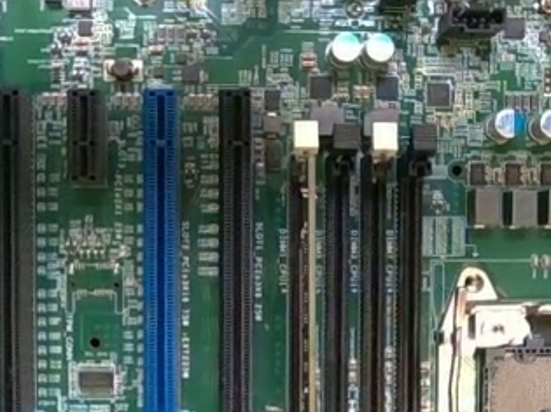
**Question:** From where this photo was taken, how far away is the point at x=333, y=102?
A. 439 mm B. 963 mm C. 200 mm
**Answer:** C.

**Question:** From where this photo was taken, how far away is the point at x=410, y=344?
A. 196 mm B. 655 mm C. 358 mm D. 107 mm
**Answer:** A.

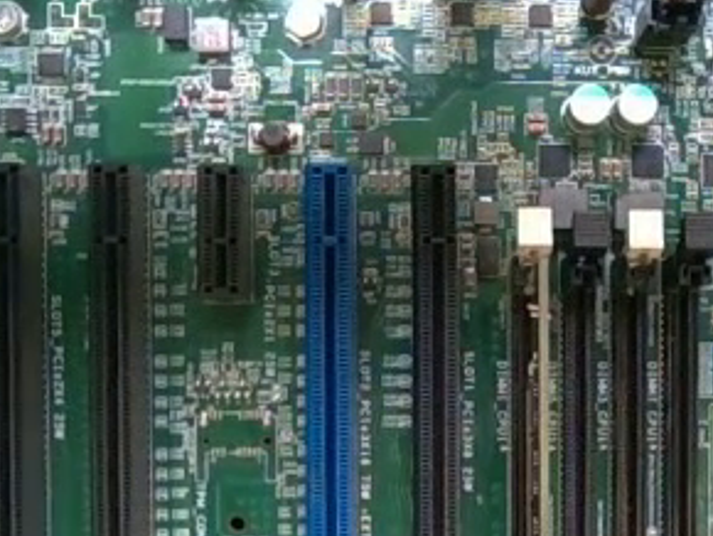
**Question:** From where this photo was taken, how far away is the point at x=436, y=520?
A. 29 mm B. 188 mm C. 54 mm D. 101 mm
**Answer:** B.

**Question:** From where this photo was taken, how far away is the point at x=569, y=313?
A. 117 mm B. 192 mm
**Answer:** B.

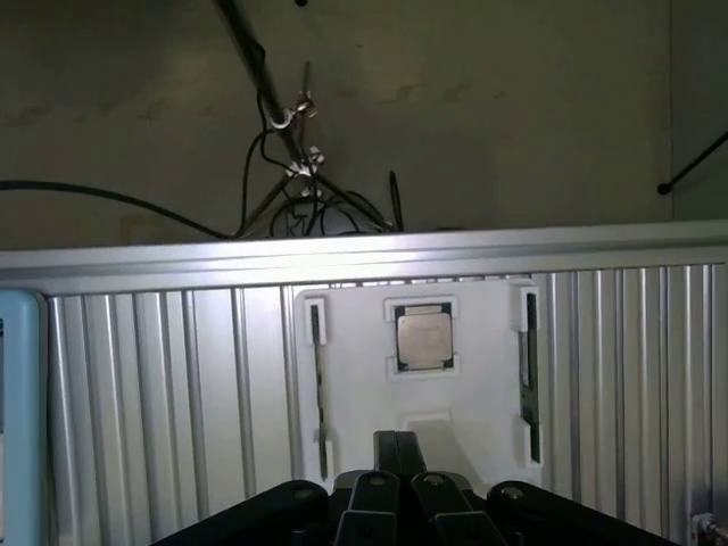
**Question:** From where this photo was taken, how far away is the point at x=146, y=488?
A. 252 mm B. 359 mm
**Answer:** B.

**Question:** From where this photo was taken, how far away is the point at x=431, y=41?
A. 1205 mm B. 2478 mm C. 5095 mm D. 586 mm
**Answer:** A.

